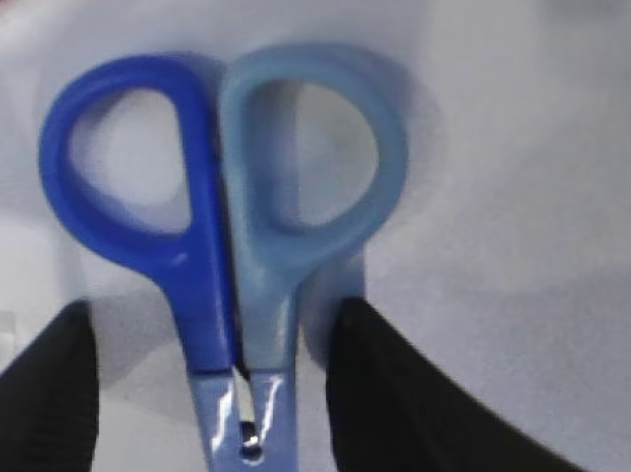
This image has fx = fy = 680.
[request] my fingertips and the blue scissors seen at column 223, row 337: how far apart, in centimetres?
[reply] Around 0.8 centimetres.
